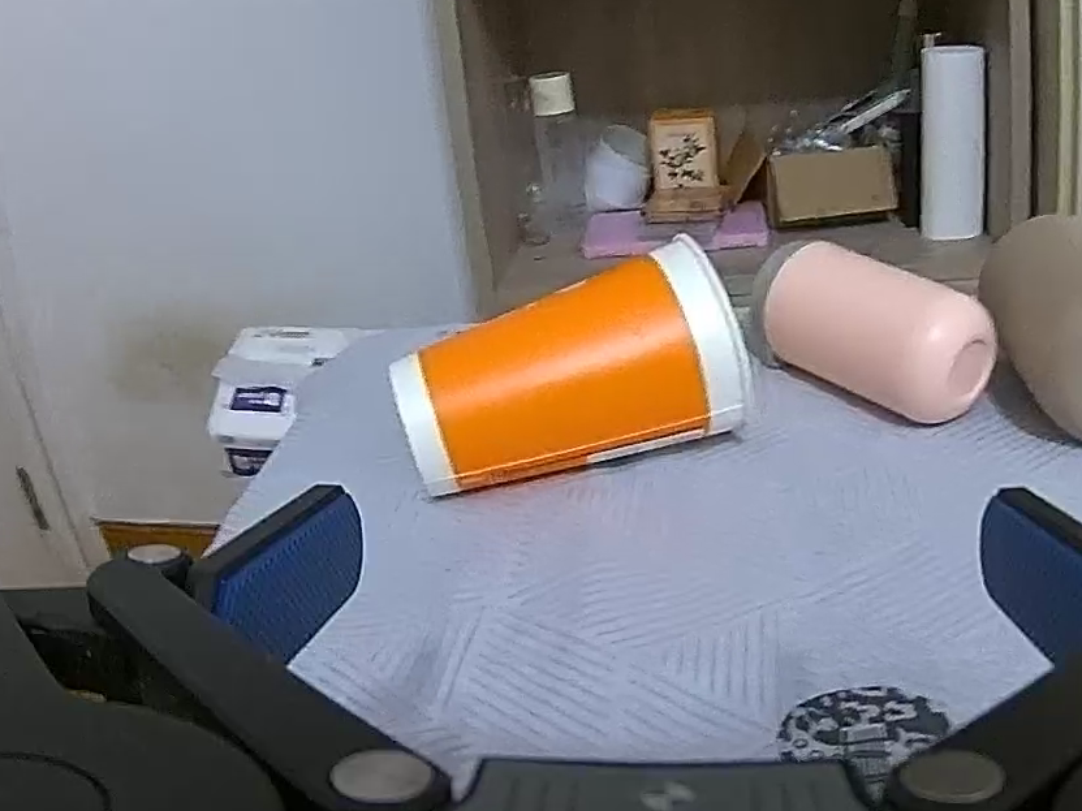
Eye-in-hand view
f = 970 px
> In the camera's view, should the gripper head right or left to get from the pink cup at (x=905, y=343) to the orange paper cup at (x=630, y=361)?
Left
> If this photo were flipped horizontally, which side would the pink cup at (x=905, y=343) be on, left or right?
Left
